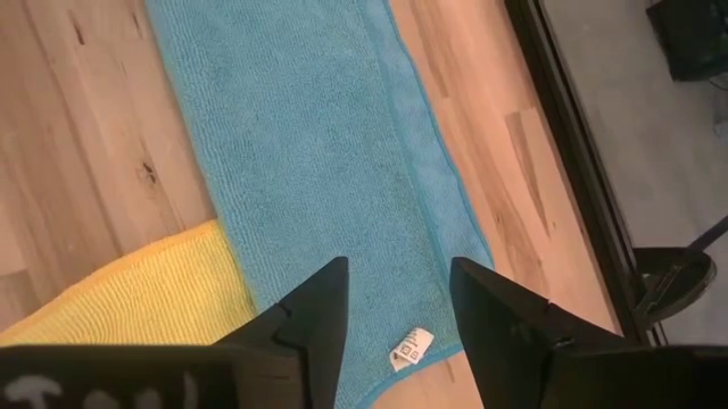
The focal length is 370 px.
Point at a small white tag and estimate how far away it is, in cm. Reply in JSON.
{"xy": [412, 345], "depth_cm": 22.5}
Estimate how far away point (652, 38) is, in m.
2.034
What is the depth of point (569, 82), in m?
0.306
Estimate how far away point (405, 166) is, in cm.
25.0
